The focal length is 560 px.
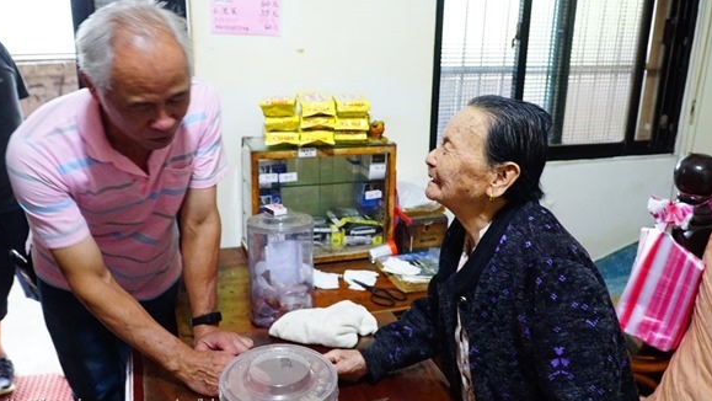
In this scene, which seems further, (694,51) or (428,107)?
(694,51)

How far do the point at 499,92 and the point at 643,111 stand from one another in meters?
0.88

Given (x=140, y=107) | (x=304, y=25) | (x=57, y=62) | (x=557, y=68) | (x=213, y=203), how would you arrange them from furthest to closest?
(x=57, y=62) → (x=557, y=68) → (x=304, y=25) → (x=213, y=203) → (x=140, y=107)

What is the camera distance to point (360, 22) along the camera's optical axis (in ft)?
7.11

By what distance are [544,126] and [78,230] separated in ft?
3.20

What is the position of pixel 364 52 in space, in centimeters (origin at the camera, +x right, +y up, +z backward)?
(3, 58, -221)

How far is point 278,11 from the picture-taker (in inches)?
80.7

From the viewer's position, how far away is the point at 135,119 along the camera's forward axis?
110cm

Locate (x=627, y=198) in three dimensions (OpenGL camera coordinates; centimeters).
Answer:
(143, 1, -294)

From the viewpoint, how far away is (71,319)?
1517mm

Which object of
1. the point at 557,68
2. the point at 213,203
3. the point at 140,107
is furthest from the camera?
the point at 557,68

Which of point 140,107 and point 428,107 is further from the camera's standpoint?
point 428,107

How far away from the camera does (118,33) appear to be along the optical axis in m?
1.04

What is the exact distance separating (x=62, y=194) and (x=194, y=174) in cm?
33

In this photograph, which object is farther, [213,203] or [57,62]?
[57,62]

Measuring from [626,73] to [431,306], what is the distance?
2139 millimetres

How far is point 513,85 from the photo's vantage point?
2.60 m

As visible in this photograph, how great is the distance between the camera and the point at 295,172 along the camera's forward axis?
2.05 m

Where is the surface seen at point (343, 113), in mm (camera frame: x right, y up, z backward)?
(-43, 304, -1967)

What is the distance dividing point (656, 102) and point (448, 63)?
1.24 meters

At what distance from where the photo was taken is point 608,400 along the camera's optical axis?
900 millimetres

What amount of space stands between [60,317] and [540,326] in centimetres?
125

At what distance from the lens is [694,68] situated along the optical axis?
9.23 feet
